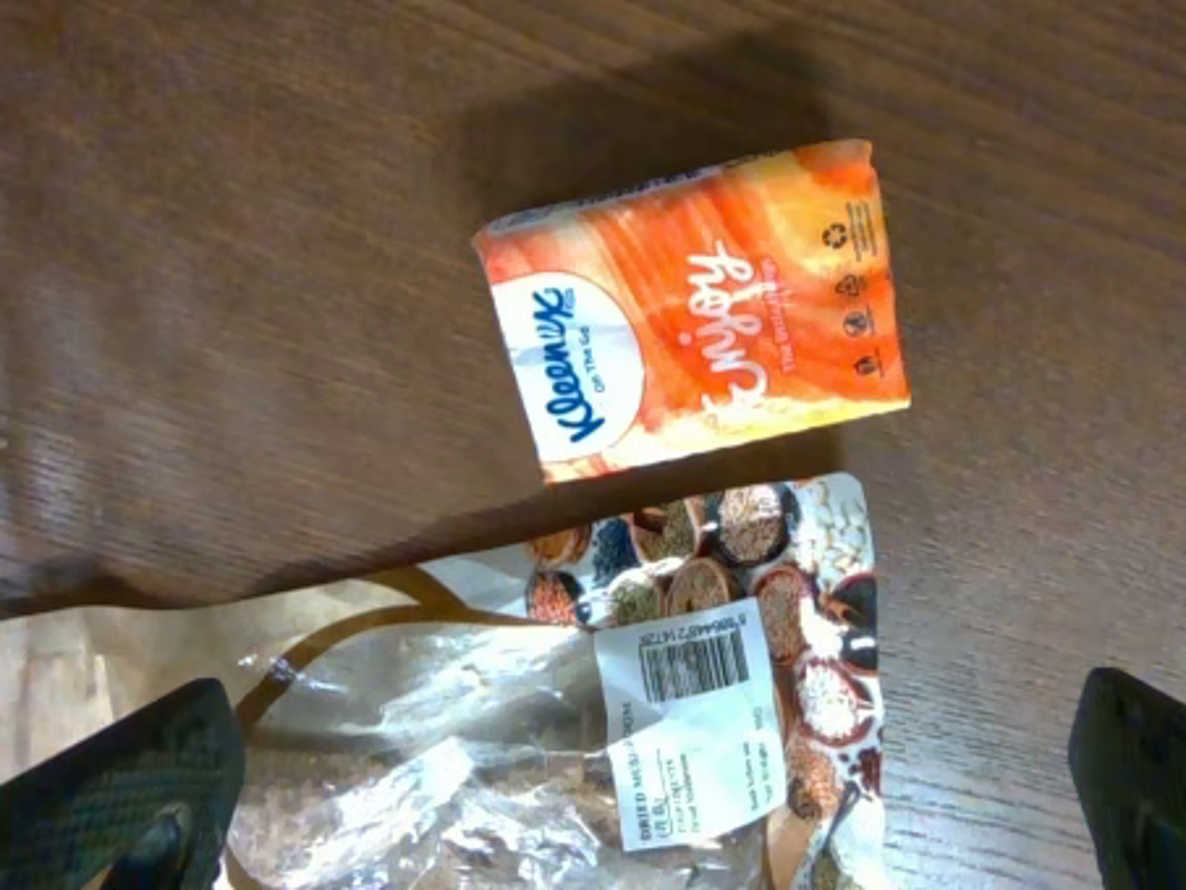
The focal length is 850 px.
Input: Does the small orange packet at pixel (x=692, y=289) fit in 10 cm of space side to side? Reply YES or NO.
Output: YES
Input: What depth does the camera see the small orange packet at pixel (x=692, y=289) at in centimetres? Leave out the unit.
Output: 15.7
